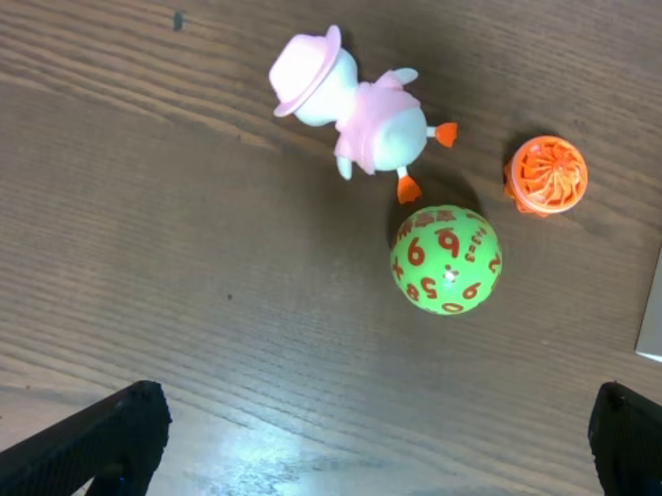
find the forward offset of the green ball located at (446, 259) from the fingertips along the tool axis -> 14.5 centimetres forward.
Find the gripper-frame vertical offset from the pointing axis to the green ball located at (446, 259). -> Go 4.0 centimetres down.
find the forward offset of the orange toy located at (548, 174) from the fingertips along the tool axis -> 21.5 centimetres forward.
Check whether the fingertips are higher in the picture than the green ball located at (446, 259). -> No.
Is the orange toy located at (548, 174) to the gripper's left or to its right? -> Pretty sure it's right.
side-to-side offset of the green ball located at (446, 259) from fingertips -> My estimate is 4.1 centimetres right.
